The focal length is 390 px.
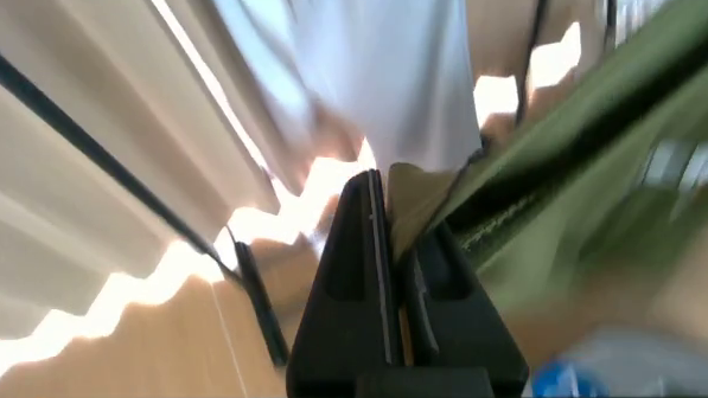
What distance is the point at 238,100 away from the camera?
70.2 cm

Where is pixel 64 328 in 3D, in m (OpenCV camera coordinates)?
(-0.710, 0.320, 0.942)

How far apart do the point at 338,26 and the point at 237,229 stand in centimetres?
70.1

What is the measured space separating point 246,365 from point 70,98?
0.625 meters

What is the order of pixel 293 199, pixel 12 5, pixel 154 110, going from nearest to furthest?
pixel 12 5, pixel 154 110, pixel 293 199

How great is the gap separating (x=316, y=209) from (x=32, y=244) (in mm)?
575

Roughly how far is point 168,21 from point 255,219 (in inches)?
21.29

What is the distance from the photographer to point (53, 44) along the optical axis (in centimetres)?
50.2

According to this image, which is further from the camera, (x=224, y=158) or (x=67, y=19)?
(x=224, y=158)

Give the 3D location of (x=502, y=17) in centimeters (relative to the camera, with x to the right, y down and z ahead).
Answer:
(28.8, -35.2, 74.1)

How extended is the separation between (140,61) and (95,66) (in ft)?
0.196

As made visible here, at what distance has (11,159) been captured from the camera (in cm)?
59.4

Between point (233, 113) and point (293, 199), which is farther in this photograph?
point (293, 199)

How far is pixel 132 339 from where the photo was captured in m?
0.931

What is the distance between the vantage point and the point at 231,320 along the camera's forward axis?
36.36 inches

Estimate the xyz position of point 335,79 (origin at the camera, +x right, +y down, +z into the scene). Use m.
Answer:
(-0.021, -0.143, 0.461)

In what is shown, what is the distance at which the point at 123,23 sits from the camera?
529mm

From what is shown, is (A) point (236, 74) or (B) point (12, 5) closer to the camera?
(B) point (12, 5)

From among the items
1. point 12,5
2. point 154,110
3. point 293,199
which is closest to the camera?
point 12,5

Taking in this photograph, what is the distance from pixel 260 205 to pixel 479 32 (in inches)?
24.65

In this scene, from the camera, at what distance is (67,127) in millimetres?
449

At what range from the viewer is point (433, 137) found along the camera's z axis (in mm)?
465

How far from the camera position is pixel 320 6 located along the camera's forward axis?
0.397 metres
